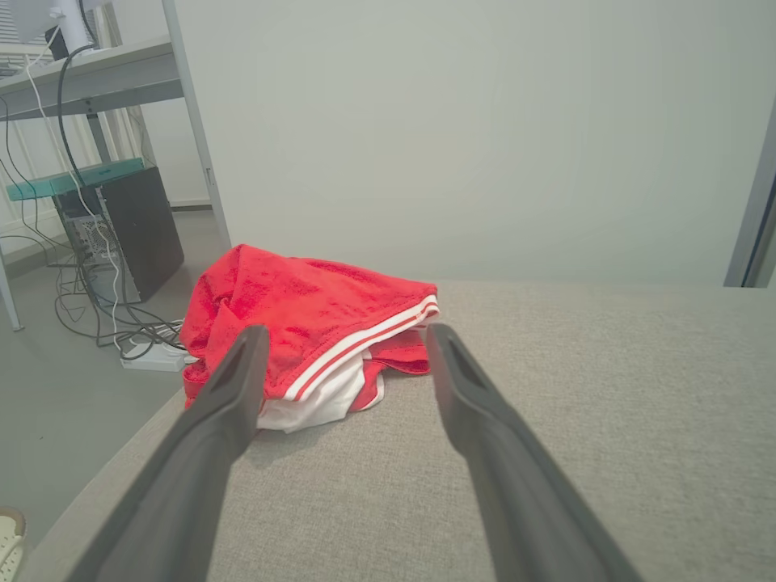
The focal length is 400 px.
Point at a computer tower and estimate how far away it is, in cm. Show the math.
Pixel: (128, 204)
Edge pixels: (105, 181), (142, 300)
Apparent size = √((142 − 105)² + (300 − 181)²) = 125 px
True size ≈ 41.3 cm
Distance from the camera = focal length × true size ÷ apparent size = 400 × 41.3 ÷ 125 = 132.2 cm
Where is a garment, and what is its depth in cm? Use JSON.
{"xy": [340, 312], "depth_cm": 30.2}
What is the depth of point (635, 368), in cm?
29.3
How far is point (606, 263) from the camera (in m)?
0.682
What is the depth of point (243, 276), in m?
0.309
